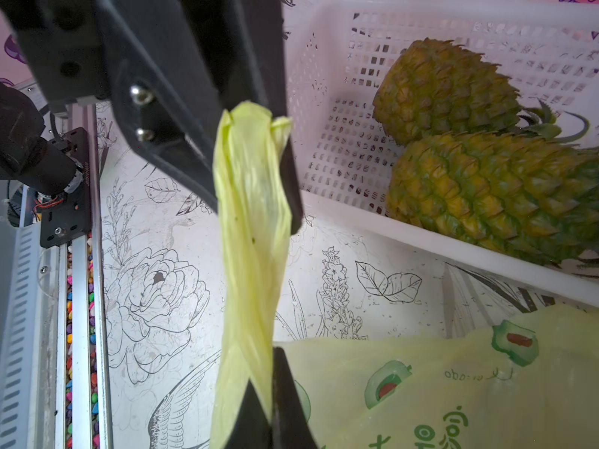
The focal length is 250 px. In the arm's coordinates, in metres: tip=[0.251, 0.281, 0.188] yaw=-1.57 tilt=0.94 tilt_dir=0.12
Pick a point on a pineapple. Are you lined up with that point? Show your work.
Pineapple: at (499, 195)
Spot straight below the gripper: (298, 360)
Gap right in the image ≈ 0.150 m
Gap up in the image ≈ 0.096 m
Image right, in the arm's axes = (cos(yaw), sin(yaw)) = (cos(-1.57), sin(-1.57)) = (0.001, -1.000)
Image up, in the arm's axes = (-sin(yaw), cos(yaw)) = (1.000, 0.001)
Move = gap right * image right + gap up * image up = 0.150 * (0.001, -1.000) + 0.096 * (1.000, 0.001) = (0.096, -0.150) m
Target = tip + move = (0.251, 0.281) + (0.096, -0.150) = (0.347, 0.131) m
Distance to move = sqrt(0.096^2 + (-0.150)^2) = 0.178 m
Lined up (within 0.02 m)? 0.178 >= 0.02, so no
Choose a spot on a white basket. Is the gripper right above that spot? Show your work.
White basket: at (343, 135)
Spot straight below the gripper: (298, 360)
Gap right in the image ≈ 0.074 m
Gap up in the image ≈ 0.255 m
Image right, in the arm's axes = (cos(yaw), sin(yaw)) = (cos(-1.57), sin(-1.57)) = (0.001, -1.000)
Image up, in the arm's axes = (-sin(yaw), cos(yaw)) = (1.000, 0.001)
Move = gap right * image right + gap up * image up = 0.074 * (0.001, -1.000) + 0.255 * (1.000, 0.001) = (0.255, -0.074) m
Target = tip + move = (0.251, 0.281) + (0.255, -0.074) = (0.506, 0.207) m
Distance to move = sqrt(0.255^2 + (-0.074)^2) = 0.266 m
Lined up (within 0.02 m)? 0.266 >= 0.02, so no
